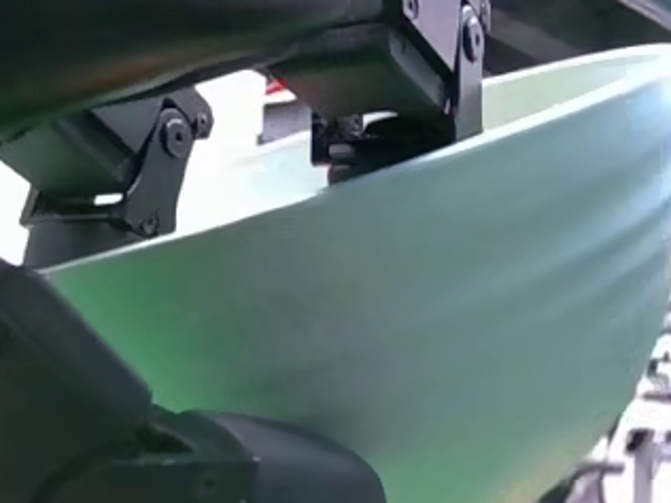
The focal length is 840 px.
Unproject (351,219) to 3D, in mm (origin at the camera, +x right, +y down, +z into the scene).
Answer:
(3, -6, 144)

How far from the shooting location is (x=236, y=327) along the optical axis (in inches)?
5.92

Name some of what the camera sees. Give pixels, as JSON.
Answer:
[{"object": "bowl", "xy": [440, 349]}]

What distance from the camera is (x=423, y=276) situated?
152mm

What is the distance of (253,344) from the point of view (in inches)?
5.97

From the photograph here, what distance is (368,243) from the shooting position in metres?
0.15

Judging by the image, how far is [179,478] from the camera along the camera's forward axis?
0.12 meters

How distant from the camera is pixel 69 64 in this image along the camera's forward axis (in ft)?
0.28

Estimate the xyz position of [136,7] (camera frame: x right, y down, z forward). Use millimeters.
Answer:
(-21, -26, 88)

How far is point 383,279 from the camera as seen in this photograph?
15.0 centimetres

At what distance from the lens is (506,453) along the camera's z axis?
0.547 feet
